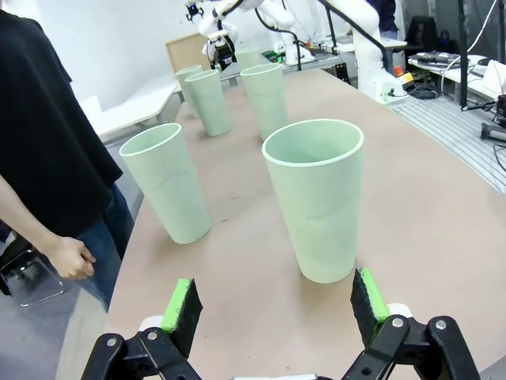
Width across the pale green cup at (324, 235), please. Answer: To grasp the pale green cup at (324, 235), the gripper must open about 7.3cm.
